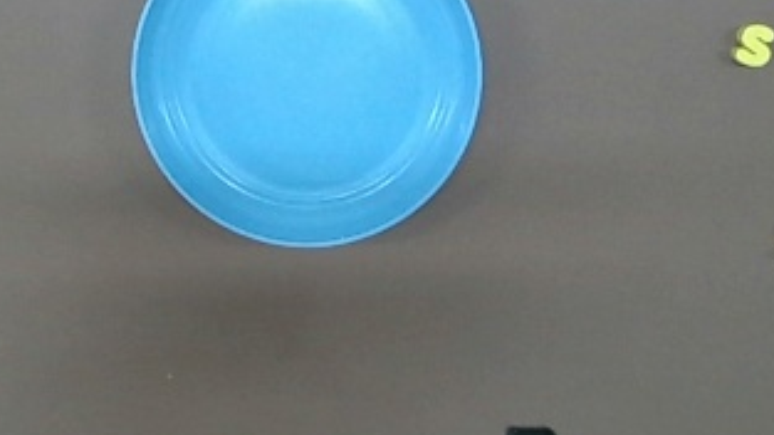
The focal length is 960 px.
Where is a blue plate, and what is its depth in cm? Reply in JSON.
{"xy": [307, 72], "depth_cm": 56.2}
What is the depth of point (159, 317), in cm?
58.9
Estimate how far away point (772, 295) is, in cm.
57.7
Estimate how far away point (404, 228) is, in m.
0.578
